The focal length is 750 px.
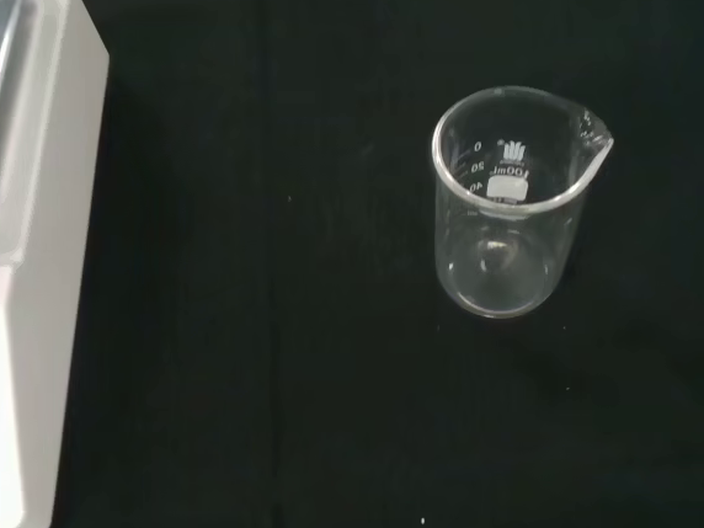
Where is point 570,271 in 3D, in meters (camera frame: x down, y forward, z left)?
(0.003, 0.302, -0.088)

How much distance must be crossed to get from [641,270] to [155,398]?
19.6 cm

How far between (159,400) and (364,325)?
0.271 feet

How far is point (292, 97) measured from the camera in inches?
14.31

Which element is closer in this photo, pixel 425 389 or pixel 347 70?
pixel 425 389

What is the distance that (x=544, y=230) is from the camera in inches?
9.74

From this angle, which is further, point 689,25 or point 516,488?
point 689,25

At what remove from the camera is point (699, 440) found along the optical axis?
263 millimetres

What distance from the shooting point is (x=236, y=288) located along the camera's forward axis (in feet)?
1.012

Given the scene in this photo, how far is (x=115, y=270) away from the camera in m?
0.317

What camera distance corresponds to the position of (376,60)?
0.374 m

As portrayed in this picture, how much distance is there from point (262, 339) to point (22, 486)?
0.097 m

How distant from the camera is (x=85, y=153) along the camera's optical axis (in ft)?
1.069

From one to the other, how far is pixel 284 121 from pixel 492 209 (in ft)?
0.496

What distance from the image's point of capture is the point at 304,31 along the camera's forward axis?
388 millimetres

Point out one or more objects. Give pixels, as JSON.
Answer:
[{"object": "beaker", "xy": [510, 217]}]

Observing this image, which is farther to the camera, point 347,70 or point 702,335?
point 347,70

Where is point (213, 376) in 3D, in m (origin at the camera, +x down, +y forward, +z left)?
(0.043, 0.288, 0.053)
